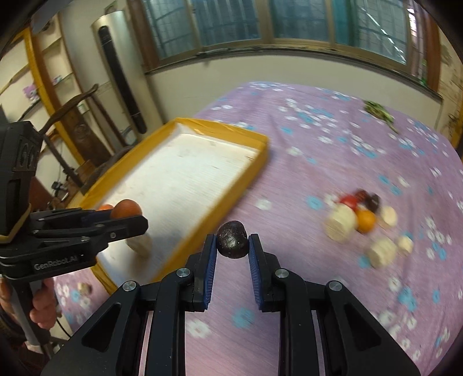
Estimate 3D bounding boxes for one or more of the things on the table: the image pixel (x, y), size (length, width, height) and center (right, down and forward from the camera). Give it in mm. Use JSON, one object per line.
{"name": "orange fruit", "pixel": [366, 219], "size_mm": [26, 22, 29], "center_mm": [161, 43, 171]}

